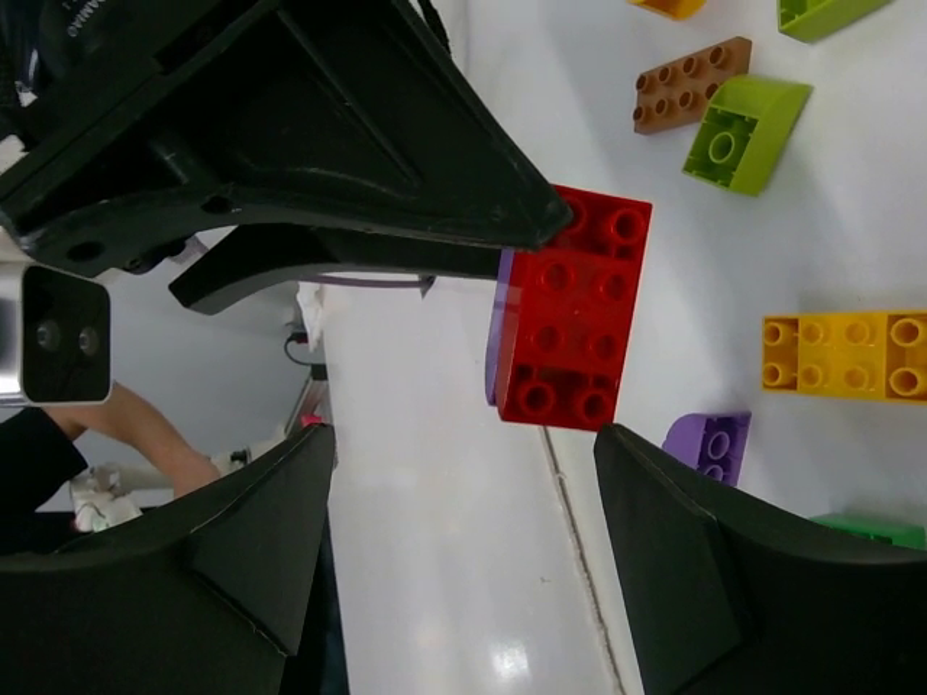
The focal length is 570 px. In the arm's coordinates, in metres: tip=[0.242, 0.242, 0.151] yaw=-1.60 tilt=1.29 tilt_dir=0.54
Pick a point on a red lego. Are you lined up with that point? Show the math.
Red lego: pixel (580, 312)
Going straight down, the gripper lands at: (830, 422)
Gap right in the picture ≈ 0.018 m (measured in the arm's xy plane; from this camera angle, the point appears left of the landing spot)
Gap up in the picture ≈ 0.032 m
Picture right, in the arm's axes = (cos(yaw), sin(yaw)) = (cos(-1.60), sin(-1.60)) = (-0.029, -1.000)
Picture up, in the arm's axes = (-sin(yaw), cos(yaw)) = (1.000, -0.029)
Move = gap right × picture right + gap up × picture up = 0.018 × (-0.029, -1.000) + 0.032 × (1.000, -0.029) = (0.031, -0.019) m
Target = tip + move = (0.242, 0.242) + (0.031, -0.019) = (0.273, 0.223) m
Length of the move = √(0.031² + (-0.019)²) = 0.036 m
Lined up (within 0.02 m)? 0.036 ≥ 0.02, so no
